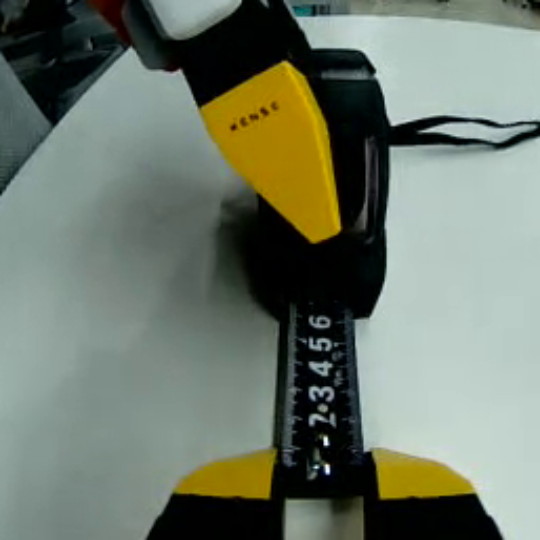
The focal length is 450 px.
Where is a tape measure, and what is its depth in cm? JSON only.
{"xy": [318, 431], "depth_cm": 11.7}
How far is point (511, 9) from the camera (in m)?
3.855
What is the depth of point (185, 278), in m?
0.186
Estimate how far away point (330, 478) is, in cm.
10.8
